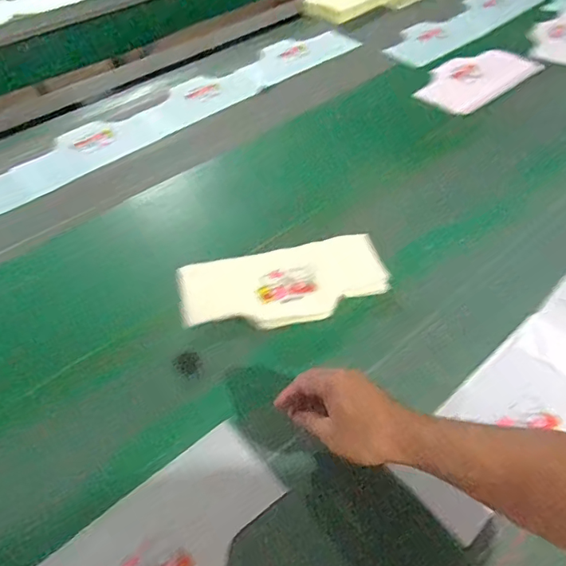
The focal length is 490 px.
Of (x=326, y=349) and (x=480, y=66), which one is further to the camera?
(x=480, y=66)

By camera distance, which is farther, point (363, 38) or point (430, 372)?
point (363, 38)

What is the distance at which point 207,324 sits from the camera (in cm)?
67.9

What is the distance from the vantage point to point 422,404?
0.653m

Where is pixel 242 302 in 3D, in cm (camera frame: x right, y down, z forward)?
(-5.7, 2.8, 69.9)

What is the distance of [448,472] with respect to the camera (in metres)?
0.432

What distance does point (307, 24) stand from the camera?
1280 millimetres

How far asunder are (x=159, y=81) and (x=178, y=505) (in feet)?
3.439

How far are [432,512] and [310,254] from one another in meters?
0.376

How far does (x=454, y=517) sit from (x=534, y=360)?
0.749 ft

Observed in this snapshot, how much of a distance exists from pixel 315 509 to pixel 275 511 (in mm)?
43

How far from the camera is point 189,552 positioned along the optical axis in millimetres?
504

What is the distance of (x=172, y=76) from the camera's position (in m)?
1.248

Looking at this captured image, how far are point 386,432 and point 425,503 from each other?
135 mm

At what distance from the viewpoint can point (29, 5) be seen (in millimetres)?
1496

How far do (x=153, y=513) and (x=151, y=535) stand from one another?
0.067ft

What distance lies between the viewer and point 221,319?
684 mm

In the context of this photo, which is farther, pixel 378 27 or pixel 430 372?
pixel 378 27

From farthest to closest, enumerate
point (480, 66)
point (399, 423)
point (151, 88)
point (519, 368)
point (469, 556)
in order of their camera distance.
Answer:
point (151, 88) → point (480, 66) → point (519, 368) → point (469, 556) → point (399, 423)

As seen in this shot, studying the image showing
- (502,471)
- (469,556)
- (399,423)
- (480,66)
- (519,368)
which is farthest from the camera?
(480,66)

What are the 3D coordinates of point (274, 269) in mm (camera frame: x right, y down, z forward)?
(-13, -21, 744)

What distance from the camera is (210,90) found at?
116.3 centimetres

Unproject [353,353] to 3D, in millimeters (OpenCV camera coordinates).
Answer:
(97, 97, 676)
